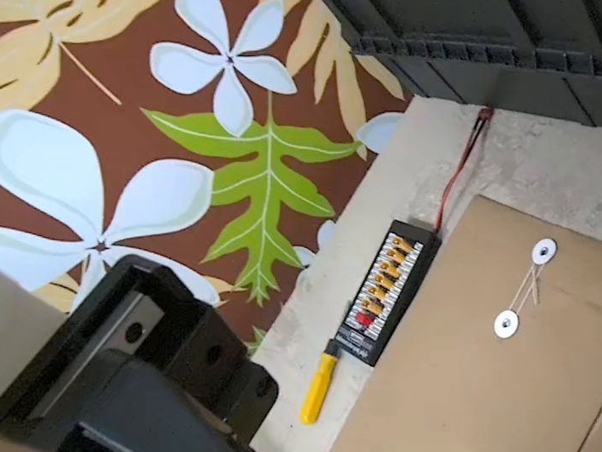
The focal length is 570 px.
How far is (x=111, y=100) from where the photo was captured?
68.5 cm

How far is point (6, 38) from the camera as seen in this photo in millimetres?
641

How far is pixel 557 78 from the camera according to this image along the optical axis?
45.6cm

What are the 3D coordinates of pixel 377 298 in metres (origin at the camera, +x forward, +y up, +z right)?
(0.608, -0.070, 0.079)

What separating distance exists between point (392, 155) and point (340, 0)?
16.9cm

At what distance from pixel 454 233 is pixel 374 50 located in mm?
204

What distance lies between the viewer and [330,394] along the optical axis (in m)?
0.622

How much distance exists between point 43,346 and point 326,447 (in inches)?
17.82

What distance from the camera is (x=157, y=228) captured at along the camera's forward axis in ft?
2.420

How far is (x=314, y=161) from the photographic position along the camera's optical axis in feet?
2.586

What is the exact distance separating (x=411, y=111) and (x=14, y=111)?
0.389m

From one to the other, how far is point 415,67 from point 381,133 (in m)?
0.173

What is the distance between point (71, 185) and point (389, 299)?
12.99 inches

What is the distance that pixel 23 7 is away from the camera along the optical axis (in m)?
0.639

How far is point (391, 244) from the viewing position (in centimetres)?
62.6

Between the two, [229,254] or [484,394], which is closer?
[484,394]

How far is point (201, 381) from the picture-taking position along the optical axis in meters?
0.210

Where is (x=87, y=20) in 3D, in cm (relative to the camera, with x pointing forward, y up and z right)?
(65.9, 16.8, -17.7)

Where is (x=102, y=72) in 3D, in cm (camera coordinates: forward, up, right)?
(67.5, 12.9, -17.2)
